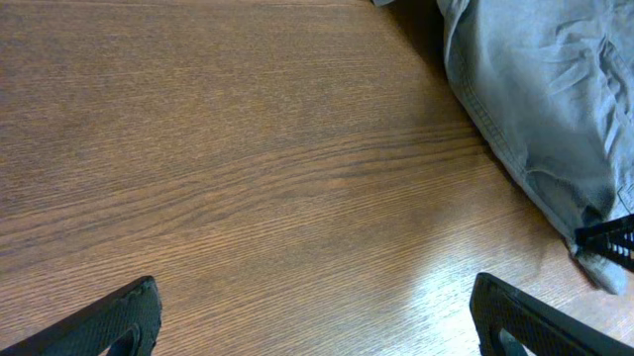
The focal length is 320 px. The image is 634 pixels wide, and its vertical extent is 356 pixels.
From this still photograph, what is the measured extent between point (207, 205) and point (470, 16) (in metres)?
0.296

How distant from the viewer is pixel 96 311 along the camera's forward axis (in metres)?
0.071

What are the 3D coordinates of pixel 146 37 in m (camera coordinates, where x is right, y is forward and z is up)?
(-0.129, 0.237, 0.105)

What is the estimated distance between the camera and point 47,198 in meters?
0.197

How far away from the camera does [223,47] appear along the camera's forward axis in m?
0.257

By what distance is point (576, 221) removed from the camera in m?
0.337

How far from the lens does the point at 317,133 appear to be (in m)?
0.271

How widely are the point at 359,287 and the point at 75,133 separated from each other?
23.0cm

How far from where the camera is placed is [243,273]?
22.9 cm

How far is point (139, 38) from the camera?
23.5 cm

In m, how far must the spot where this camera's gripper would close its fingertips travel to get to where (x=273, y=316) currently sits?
0.153

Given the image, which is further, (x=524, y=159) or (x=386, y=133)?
(x=524, y=159)

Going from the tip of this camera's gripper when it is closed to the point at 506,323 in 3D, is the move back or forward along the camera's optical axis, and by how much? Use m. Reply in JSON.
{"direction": "back", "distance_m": 0.017}

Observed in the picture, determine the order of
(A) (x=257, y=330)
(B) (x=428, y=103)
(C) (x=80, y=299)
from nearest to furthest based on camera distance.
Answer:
(C) (x=80, y=299), (A) (x=257, y=330), (B) (x=428, y=103)

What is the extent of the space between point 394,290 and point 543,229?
0.199m

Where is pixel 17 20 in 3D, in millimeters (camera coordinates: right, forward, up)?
(-198, 210, 104)

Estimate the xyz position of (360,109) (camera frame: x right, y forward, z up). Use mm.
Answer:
(37, 291, 63)

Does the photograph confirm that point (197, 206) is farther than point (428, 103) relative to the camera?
No

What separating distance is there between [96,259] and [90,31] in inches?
6.24

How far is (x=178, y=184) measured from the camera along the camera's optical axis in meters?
0.225

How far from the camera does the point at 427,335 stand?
27.1 centimetres

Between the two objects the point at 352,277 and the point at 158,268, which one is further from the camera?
the point at 352,277

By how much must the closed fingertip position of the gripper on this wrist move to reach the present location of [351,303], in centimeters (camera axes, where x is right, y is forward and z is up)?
(2.6, 15.8, -6.5)

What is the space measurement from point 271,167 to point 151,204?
88mm

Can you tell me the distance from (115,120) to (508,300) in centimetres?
24.4

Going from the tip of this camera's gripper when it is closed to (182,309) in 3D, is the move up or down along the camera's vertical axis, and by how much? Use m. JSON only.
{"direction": "down", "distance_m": 0.053}

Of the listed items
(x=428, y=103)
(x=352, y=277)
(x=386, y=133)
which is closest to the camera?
(x=352, y=277)
